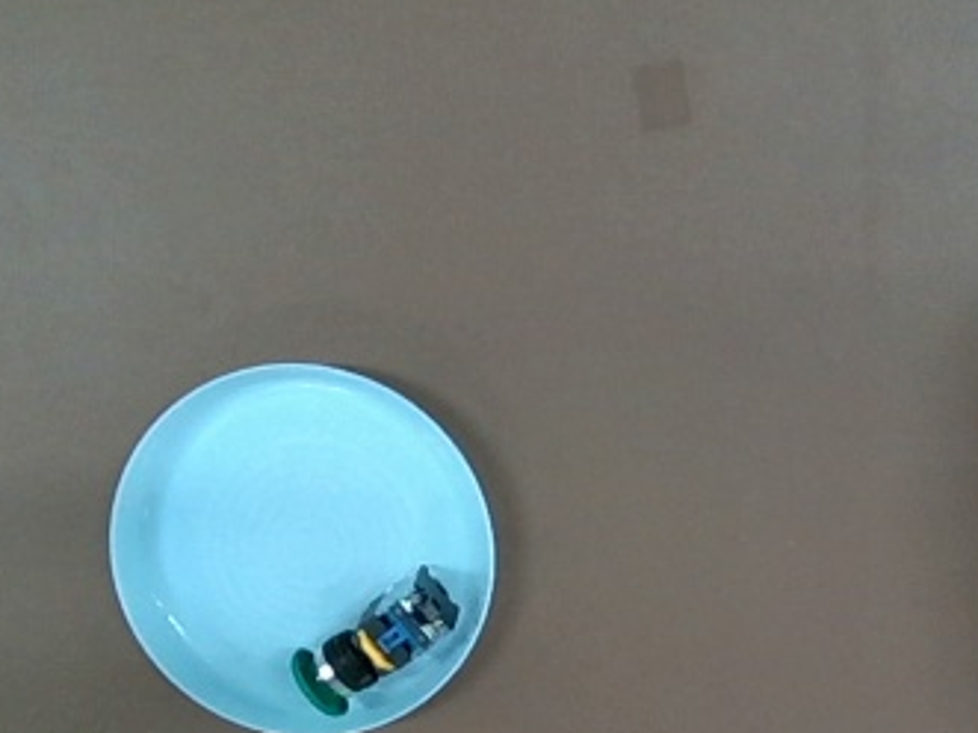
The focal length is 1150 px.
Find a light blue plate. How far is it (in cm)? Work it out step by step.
Pixel: (288, 492)
Edge pixels: (165, 413), (439, 687)
Apparent size = √((439 - 165)² + (687 - 413)²) = 387 px
True size ≈ 18.4 cm
Distance from the camera = focal length × true size / apparent size = 1150 × 18.4 / 387 = 54.7 cm
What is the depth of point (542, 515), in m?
0.564
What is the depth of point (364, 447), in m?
0.554
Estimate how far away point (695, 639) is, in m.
0.576
